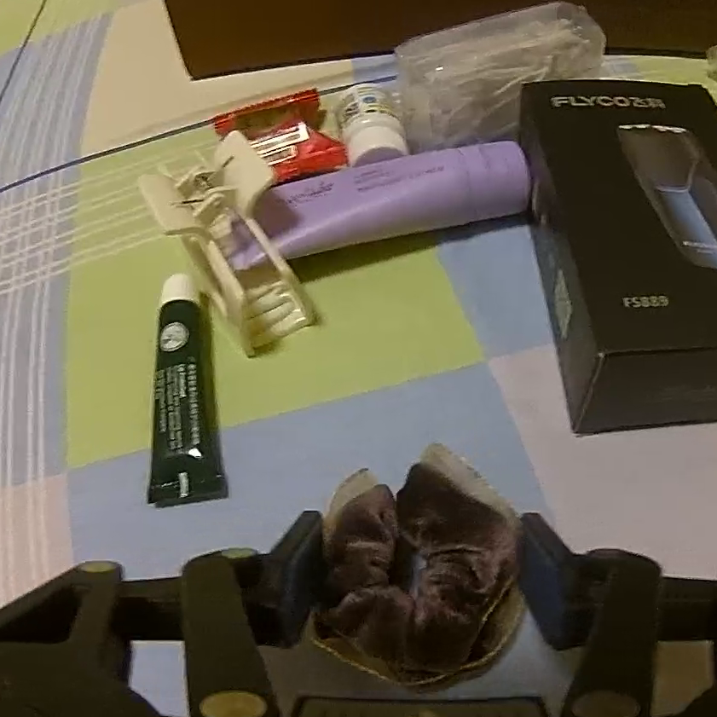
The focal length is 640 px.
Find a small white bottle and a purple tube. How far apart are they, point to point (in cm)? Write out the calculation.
Small white bottle: at (369, 124), depth ≈ 24.4 cm
Purple tube: at (440, 189), depth ≈ 22.6 cm
Gap across the image ≈ 4.4 cm
Depth gap = 24.4 - 22.6 = 1.8 cm
Straight-line distance = √(gap across the image² + depth gap²) = √(4.4² + 1.8²) = 4.8 cm
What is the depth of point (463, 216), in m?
0.232
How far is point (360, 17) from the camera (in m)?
0.284
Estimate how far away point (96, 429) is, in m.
0.208
